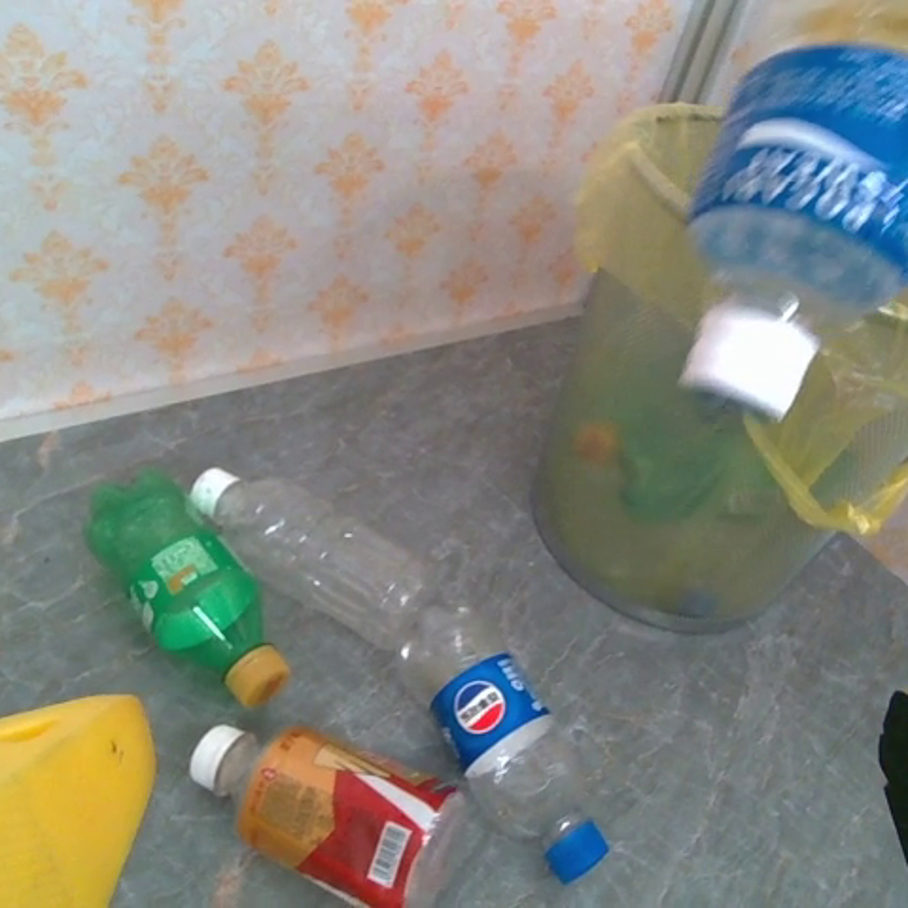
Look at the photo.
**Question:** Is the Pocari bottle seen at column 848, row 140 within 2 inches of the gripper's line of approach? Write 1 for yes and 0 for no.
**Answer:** 0

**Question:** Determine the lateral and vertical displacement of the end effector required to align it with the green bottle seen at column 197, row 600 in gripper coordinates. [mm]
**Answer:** The gripper should go 168 millimetres left and 172 millimetres down.

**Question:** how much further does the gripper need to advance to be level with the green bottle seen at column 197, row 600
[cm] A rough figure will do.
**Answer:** Roughly 25 centimetres ahead of the tips.

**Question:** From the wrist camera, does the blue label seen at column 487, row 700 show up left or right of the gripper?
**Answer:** From what I can see, left.

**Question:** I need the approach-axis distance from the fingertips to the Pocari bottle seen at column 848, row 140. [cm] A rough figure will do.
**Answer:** Looks like 13 centimetres.

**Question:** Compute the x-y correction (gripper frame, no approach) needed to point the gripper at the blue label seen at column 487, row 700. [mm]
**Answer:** Aligning the claw with the blue label seen at column 487, row 700 in the end effector's frame takes 12 millimetres left and 217 millimetres down.

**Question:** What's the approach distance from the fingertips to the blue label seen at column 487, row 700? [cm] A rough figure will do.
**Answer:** 23 centimetres along the approach axis.

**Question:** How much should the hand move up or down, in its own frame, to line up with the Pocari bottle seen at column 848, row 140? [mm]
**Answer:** Go 63 millimetres up.

